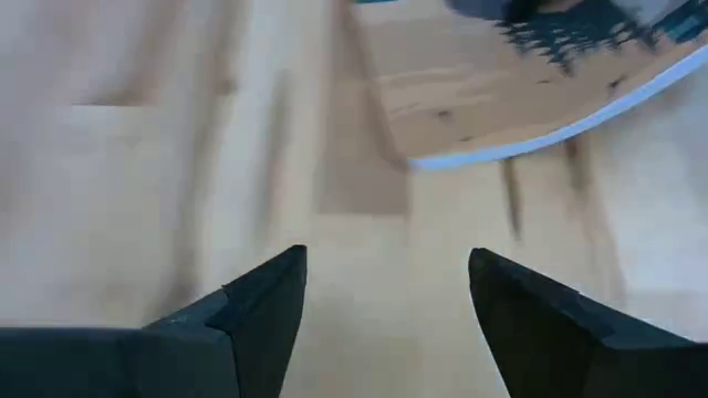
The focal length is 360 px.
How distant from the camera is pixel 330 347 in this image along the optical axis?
0.434 feet

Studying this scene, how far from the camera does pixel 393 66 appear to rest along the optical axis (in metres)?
0.181

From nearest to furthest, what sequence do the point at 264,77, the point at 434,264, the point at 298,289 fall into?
the point at 298,289 → the point at 434,264 → the point at 264,77

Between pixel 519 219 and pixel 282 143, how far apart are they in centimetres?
10.9

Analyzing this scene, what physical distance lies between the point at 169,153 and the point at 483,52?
6.41 inches

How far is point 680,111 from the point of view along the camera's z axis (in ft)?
0.554

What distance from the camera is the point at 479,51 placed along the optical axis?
184 mm

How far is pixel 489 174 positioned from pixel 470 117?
0.099 ft

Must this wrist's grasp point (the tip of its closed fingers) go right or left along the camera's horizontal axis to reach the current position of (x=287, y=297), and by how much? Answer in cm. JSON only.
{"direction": "left", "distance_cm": 2.5}

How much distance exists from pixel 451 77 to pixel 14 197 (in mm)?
210

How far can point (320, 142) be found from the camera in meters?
0.165

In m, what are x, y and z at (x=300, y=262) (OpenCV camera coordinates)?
(-0.015, 0.015, 0.093)

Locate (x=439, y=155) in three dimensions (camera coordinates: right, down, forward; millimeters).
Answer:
(37, -21, 161)

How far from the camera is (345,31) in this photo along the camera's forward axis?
0.190m

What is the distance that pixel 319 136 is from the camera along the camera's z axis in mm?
166

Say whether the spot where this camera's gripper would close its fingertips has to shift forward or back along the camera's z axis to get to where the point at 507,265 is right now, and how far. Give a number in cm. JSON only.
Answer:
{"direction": "back", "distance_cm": 2.2}

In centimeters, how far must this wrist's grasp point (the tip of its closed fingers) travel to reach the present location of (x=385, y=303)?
3.5

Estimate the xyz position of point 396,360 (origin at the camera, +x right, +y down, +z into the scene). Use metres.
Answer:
(0.014, 0.058, 0.130)

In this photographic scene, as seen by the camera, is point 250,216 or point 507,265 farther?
point 250,216

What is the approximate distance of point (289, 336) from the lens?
0.258 ft

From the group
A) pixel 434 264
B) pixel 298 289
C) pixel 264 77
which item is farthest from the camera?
pixel 264 77

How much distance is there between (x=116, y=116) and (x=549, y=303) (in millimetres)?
197

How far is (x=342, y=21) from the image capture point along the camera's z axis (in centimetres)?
19.3

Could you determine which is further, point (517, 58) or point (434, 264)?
point (517, 58)

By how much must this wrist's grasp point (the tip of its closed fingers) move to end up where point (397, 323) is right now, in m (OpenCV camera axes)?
(0.005, 0.027, 0.026)

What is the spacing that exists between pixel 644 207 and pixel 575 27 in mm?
101

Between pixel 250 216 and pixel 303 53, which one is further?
pixel 303 53
